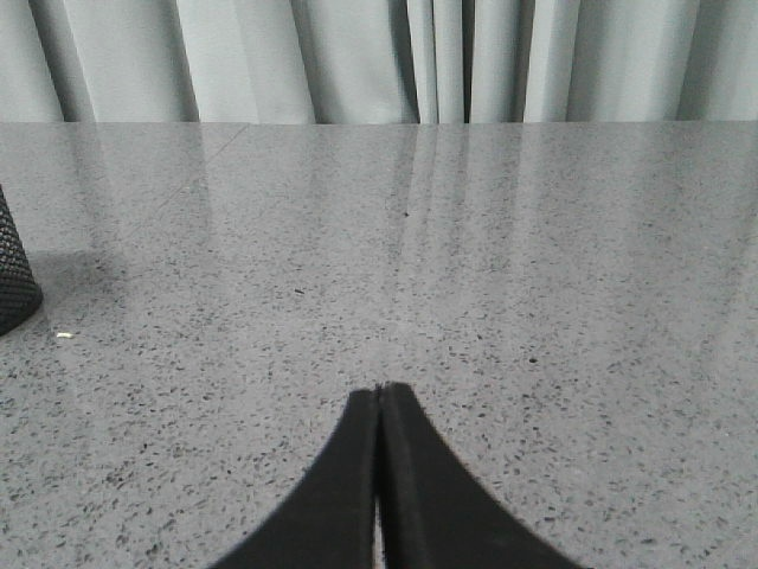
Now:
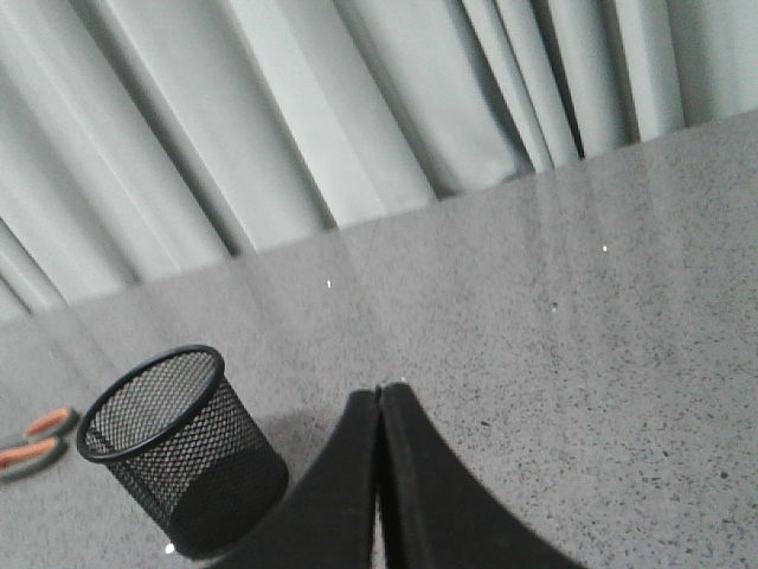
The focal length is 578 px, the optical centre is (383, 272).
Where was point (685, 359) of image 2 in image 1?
[517, 274]
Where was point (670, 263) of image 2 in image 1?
[524, 206]
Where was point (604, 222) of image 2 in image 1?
[473, 167]
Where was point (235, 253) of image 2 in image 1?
[69, 115]
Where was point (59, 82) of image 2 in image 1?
out of view
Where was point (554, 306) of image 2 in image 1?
[405, 217]
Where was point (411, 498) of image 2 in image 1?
on the gripper
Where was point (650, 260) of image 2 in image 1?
[507, 200]
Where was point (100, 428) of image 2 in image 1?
out of view
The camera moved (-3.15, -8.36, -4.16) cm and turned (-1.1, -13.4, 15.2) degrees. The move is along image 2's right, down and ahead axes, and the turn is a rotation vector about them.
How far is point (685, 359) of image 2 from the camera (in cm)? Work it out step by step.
Same point in image 1: (517, 274)
Lens distortion: small
With the camera's turn undone = (517, 274) rotated by (1.1, 13.4, -15.2) degrees = (663, 205)
Shift in y = 205 - 359 = -154 px
Pixels from centre = 205 - 272 = -67 px
Depth = (focal length * move down - pixels from centre * move ahead) / shift = (578 * (-8.36) - (-67) * (-4.16)) / (-154) = (-4832.08 - 278.72) / (-154) = -5110.8 / (-154) = 33.2 cm
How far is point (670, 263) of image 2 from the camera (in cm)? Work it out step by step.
Same point in image 1: (524, 206)
Lens distortion: small
With the camera's turn undone = (524, 206) rotated by (1.1, 13.4, -15.2) degrees = (651, 132)
Shift in y = 132 - 263 = -131 px
Pixels from centre = 132 - 272 = -140 px
Depth = (focal length * move down - pixels from centre * move ahead) / shift = (578 * (-8.36) - (-140) * (-4.16)) / (-131) = (-4832.08 - 582.4) / (-131) = -5414.48 / (-131) = 41.3 cm
